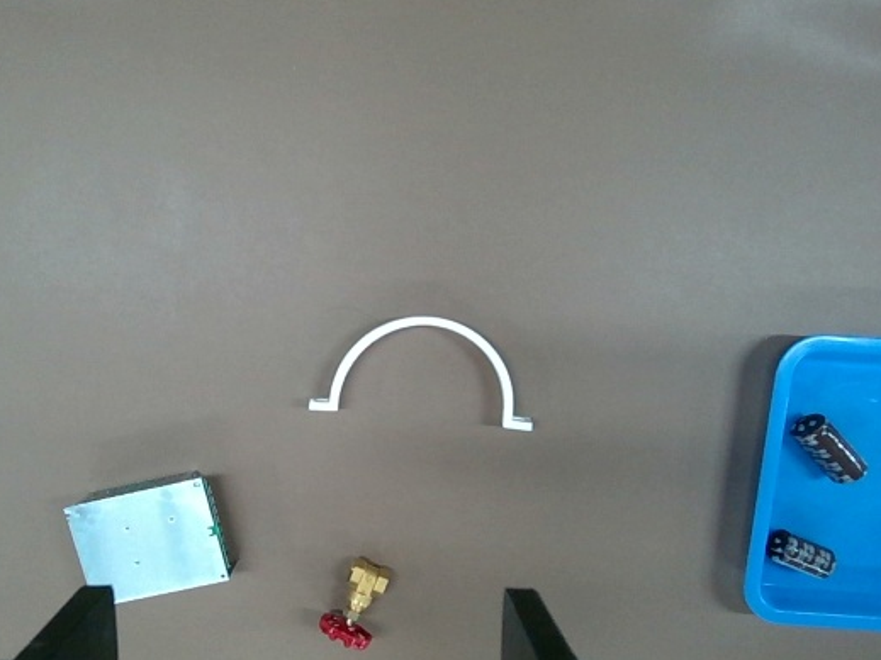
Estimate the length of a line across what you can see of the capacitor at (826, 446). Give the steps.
Real span ~ 7.0 cm
Edges: (800, 418), (857, 479)
Span in pixels = sqrt((857 - 800)**2 + (479 - 418)**2) = 83 px
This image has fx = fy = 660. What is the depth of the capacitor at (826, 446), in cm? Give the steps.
Distance from the camera = focal length * real span / span in pixels = 660 * 7.0 / 83 = 55.7 cm
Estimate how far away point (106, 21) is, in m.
0.565
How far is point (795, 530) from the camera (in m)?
0.612
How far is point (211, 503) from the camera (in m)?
0.588
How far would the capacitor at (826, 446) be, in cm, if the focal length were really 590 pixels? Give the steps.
Distance from the camera = focal length * real span / span in pixels = 590 * 7.0 / 83 = 49.8 cm
